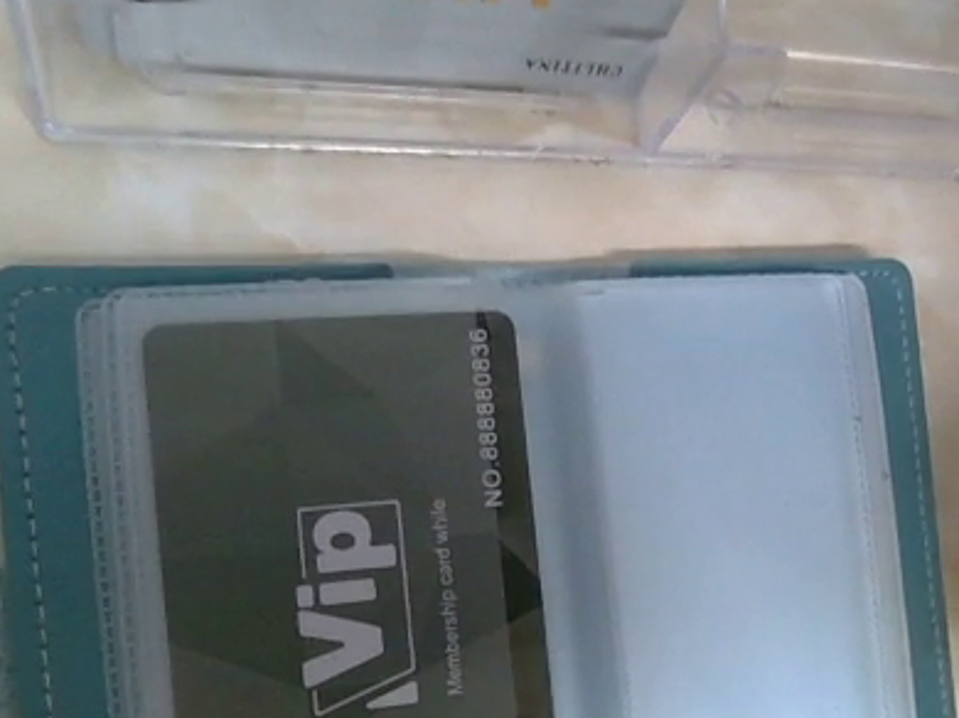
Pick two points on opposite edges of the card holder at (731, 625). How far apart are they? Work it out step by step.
True size ≈ 15.3 cm
Edge pixels: (14, 639), (934, 545)
Apparent size = √((934 − 14)² + (639 − 545)²) = 925 px
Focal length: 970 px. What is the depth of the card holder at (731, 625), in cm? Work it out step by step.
Distance = focal length × true size ÷ apparent size = 970 × 15.3 ÷ 925 = 16.0 cm
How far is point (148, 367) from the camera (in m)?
0.135
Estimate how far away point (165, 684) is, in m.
0.133
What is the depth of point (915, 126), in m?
0.201
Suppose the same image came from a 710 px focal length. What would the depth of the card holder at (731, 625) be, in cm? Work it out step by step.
Distance = focal length × true size ÷ apparent size = 710 × 15.3 ÷ 925 = 11.7 cm
